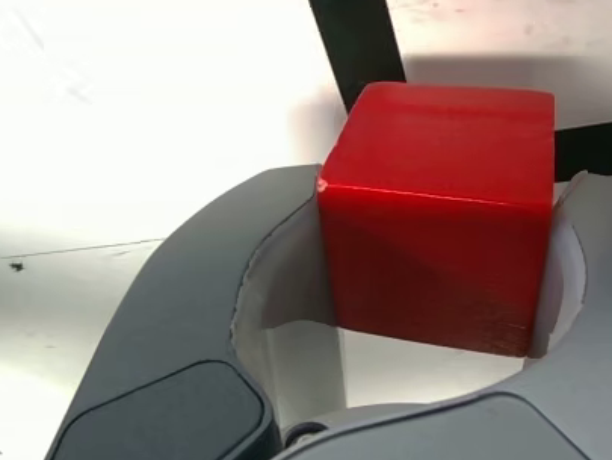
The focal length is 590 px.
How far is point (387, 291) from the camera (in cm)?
11.3
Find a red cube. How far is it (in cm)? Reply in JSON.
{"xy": [435, 180], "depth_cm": 10.1}
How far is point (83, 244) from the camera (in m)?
0.222
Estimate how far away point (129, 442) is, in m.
0.067
